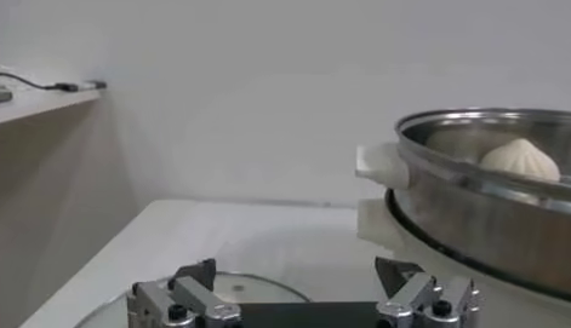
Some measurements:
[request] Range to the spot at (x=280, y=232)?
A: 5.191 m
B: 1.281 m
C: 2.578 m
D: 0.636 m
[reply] D
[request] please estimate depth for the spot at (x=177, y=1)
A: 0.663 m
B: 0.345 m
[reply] A
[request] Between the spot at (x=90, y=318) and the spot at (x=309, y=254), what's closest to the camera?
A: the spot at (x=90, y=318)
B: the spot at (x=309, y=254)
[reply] A
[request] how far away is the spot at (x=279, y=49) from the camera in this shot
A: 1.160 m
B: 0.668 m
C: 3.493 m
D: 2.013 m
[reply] B
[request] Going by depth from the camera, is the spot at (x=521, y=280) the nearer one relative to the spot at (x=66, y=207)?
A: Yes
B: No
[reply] A
